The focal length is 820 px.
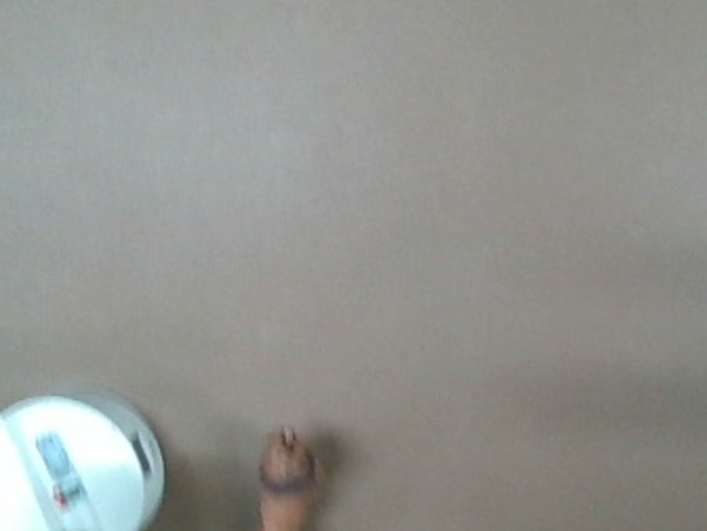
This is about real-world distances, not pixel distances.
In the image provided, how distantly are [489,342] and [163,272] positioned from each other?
225 millimetres

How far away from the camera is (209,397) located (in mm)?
571

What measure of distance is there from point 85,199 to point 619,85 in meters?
0.361

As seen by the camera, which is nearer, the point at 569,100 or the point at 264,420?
the point at 569,100

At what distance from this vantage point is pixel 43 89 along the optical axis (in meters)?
0.567

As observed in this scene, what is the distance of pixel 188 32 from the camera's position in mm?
550

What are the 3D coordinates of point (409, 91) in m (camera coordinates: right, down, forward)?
(0.037, -0.112, 0.534)

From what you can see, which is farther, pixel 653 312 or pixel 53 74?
pixel 53 74

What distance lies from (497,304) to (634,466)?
5.73 inches

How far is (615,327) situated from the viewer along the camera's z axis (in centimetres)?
52.8

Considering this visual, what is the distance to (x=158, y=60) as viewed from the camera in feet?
1.818

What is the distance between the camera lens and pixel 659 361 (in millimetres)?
526

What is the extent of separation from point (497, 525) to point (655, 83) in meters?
0.314

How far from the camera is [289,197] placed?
21.68 inches

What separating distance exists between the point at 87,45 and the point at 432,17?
228mm

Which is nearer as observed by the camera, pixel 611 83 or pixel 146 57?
pixel 611 83

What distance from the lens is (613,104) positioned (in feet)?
1.694

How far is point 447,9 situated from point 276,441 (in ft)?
0.960

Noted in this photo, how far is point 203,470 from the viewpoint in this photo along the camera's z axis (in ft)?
1.890

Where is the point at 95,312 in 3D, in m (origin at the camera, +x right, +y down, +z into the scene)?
(-0.175, 0.033, 0.576)

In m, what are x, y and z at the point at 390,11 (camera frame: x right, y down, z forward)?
(0.025, -0.163, 0.531)
